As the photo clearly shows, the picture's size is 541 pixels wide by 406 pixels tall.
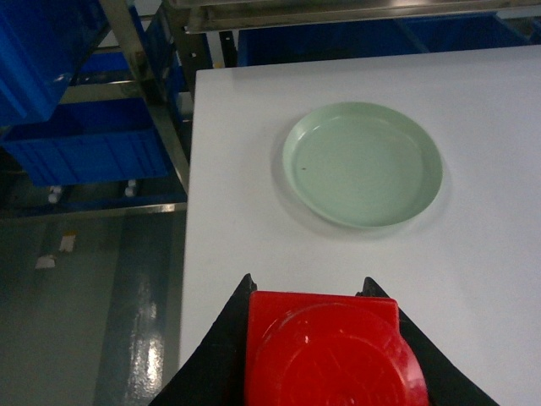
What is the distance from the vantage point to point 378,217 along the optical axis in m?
0.372

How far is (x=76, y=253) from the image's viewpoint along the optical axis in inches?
46.58

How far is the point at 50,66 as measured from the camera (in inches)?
20.54

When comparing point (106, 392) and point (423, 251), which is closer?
point (423, 251)

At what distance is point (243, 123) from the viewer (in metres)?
0.454

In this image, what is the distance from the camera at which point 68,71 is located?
22.76 inches

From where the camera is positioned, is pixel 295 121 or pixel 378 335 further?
pixel 295 121

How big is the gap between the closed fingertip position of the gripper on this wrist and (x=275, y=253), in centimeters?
25.6

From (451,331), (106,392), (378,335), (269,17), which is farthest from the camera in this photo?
(106,392)

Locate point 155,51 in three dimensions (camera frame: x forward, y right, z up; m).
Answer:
(0.600, -0.218, 0.283)

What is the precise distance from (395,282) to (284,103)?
0.917ft

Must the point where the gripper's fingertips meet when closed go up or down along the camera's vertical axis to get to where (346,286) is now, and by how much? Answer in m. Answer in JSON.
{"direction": "down", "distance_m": 0.053}

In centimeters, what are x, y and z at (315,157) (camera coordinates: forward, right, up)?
(41.7, 4.7, 6.4)

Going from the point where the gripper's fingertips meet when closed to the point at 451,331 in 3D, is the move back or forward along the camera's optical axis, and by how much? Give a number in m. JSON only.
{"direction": "forward", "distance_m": 0.213}

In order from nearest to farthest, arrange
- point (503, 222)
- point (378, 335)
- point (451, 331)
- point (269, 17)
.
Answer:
point (378, 335)
point (451, 331)
point (503, 222)
point (269, 17)

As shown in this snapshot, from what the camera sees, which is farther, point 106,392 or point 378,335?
point 106,392

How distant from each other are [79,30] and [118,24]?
0.190m

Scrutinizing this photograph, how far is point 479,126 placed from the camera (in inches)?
17.57

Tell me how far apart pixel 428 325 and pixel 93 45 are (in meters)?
0.786

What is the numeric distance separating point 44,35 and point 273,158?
414 mm

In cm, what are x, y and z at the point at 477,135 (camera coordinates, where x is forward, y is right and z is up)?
(43.7, 25.9, 9.6)

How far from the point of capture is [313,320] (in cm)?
6.5

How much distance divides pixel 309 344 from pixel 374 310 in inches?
0.77

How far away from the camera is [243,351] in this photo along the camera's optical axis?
0.217 ft

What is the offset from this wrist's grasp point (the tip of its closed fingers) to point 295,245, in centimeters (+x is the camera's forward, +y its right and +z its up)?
(25.9, 1.0, -1.5)

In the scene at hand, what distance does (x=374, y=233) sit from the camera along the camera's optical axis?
36.8cm

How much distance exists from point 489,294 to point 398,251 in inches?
3.70
